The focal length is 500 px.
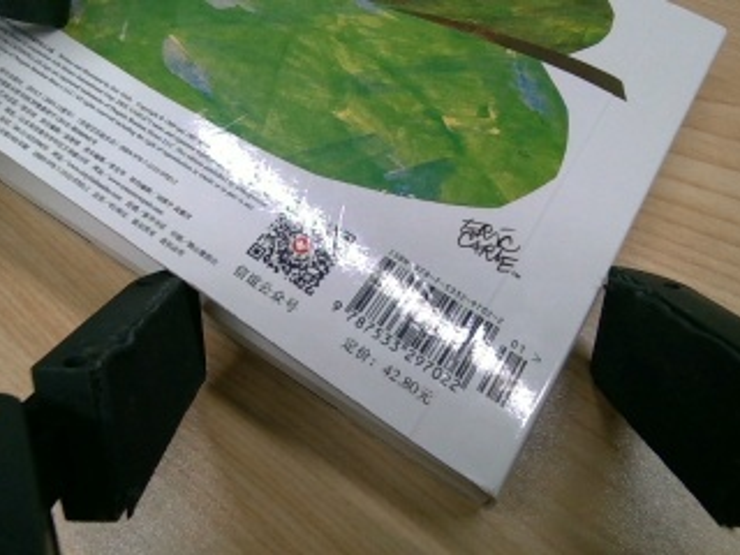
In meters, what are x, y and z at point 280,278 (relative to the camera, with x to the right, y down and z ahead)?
(-0.016, 0.000, 0.089)

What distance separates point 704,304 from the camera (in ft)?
0.236

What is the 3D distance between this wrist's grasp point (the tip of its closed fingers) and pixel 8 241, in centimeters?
9.4

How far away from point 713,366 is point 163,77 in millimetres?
112

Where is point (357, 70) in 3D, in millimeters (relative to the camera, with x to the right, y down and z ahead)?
(-3, -45, 110)

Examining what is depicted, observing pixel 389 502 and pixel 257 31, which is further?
pixel 257 31

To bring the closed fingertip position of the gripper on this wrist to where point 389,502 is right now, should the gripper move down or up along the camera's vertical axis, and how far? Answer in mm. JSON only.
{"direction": "down", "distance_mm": 31}

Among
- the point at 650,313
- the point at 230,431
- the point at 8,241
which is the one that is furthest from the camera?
the point at 8,241

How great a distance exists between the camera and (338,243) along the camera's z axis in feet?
0.298

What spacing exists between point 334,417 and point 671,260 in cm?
7.9

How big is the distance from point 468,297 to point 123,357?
5.0cm

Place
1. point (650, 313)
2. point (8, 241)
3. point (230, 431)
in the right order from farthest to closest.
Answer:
point (8, 241)
point (230, 431)
point (650, 313)

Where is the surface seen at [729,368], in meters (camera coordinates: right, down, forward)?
(0.043, 0.011, 0.061)

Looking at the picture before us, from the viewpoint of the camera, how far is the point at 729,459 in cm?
6.1

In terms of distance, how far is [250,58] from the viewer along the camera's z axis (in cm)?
11.0

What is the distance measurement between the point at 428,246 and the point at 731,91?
10.3 centimetres

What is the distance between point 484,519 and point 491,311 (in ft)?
0.121

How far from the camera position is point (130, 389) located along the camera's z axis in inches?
2.47

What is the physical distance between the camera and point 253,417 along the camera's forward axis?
9.5 cm

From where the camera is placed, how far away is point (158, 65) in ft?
0.355

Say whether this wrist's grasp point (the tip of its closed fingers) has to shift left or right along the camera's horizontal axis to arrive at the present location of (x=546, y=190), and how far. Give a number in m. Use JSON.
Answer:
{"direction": "right", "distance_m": 0.028}

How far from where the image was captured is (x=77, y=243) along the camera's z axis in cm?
11.6

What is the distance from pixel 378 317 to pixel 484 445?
0.024 metres

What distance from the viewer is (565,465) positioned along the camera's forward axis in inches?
3.55

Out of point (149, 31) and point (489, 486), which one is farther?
point (149, 31)

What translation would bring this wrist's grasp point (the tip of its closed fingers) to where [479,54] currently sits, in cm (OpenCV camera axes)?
(1.9, -5.9, 0.1)

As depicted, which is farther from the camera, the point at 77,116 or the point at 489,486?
the point at 77,116
